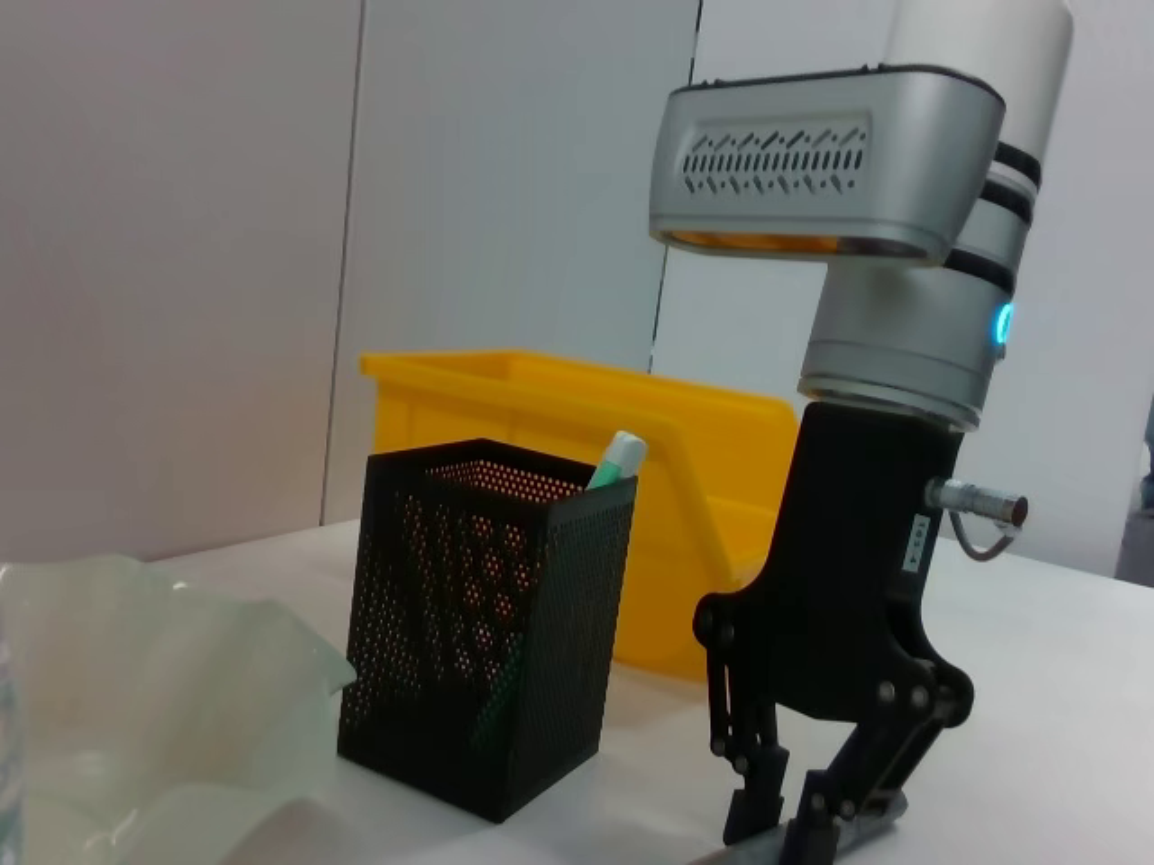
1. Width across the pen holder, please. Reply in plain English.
Probably around 9.7 centimetres.
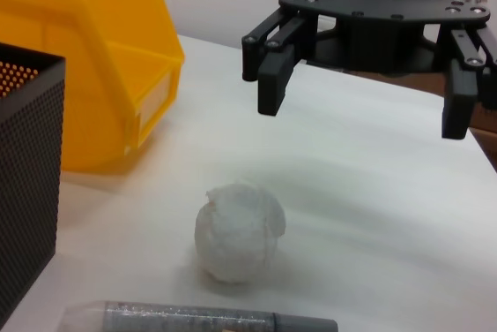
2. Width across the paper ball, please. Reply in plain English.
Probably around 4.5 centimetres.
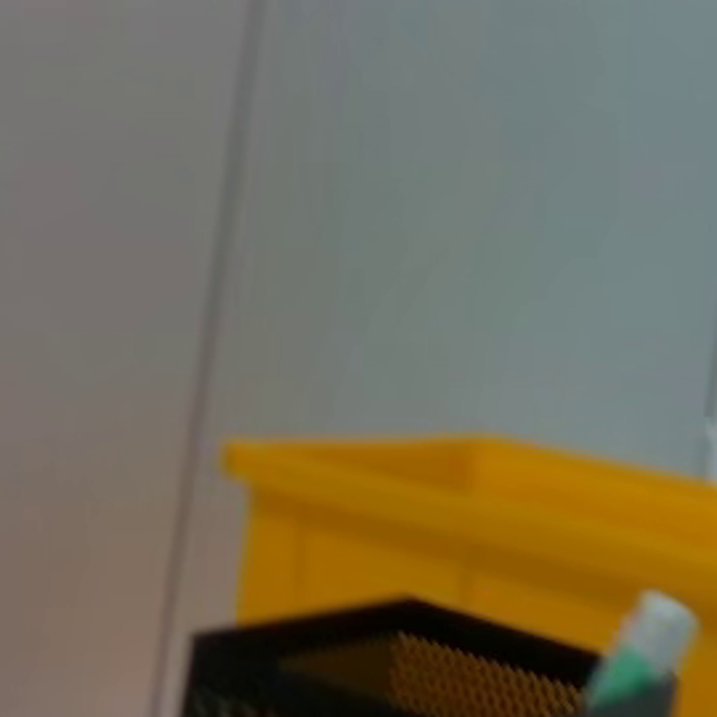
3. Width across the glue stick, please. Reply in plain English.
Probably around 1.4 centimetres.
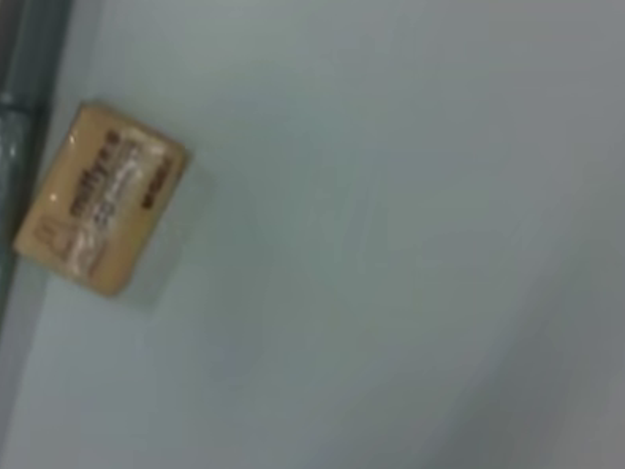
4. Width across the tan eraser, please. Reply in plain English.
Probably around 2.3 centimetres.
